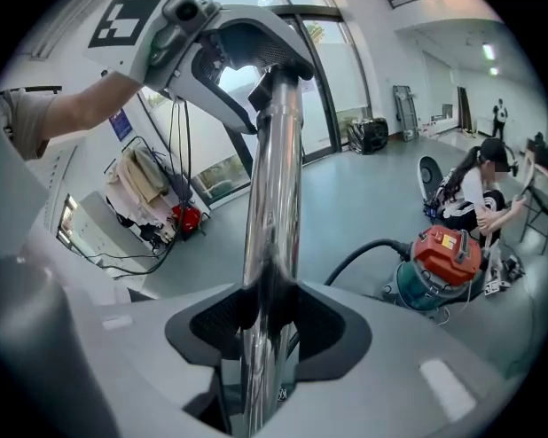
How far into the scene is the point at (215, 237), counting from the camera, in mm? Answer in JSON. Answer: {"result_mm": 1525}
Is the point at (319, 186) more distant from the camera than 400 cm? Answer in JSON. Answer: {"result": false}
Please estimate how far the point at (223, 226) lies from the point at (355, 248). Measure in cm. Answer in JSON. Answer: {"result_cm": 143.6}
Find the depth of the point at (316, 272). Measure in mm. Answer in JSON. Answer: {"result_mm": 850}
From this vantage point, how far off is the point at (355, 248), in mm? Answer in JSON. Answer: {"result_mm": 867}
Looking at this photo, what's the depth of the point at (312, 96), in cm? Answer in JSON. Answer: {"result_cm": 155.6}
